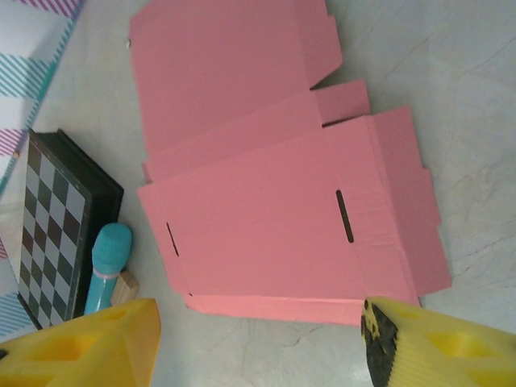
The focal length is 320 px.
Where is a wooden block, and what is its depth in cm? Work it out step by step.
Location: (125, 289)
Edge pixels: (115, 286), (136, 294)
Apparent size = √((136 - 115)² + (294 - 286)²) = 22 px
Real size ≈ 3.2 cm
Depth = focal length · real size / apparent size = 320 · 3.2 / 22 = 46.5 cm
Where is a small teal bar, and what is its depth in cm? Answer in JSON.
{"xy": [106, 266], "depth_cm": 39.8}
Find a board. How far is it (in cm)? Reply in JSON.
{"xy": [52, 226], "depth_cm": 46.3}
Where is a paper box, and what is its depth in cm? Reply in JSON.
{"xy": [282, 210], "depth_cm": 25.2}
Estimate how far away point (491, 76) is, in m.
0.183
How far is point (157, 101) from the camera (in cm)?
32.6
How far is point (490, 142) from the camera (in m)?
0.188
